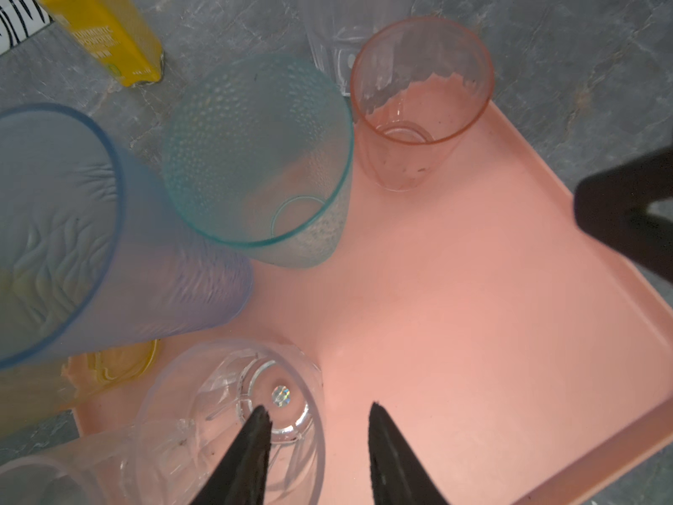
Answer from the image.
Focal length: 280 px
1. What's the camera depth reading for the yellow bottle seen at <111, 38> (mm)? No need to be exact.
about 218mm
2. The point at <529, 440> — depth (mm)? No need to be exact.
about 186mm
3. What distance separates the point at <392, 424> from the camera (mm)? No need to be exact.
about 82mm
